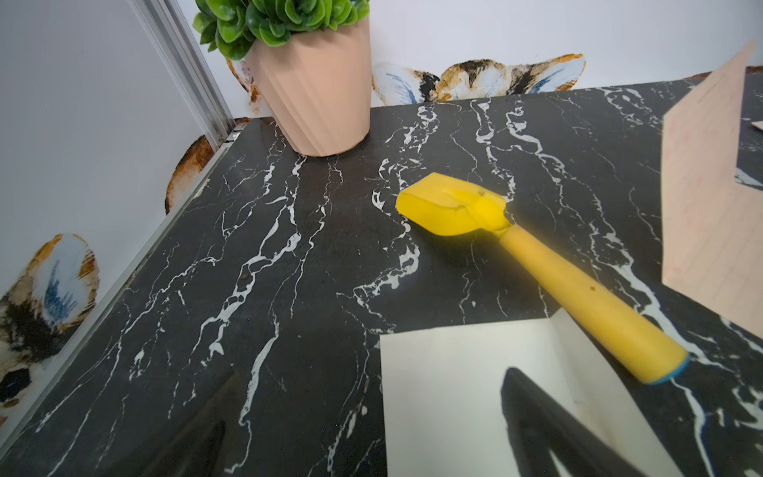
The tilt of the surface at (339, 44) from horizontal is 82 degrees.
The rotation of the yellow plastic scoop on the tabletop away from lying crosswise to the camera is 55 degrees.
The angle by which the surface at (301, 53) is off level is 80 degrees.
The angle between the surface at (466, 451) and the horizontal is 1 degree.
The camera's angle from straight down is 41 degrees.
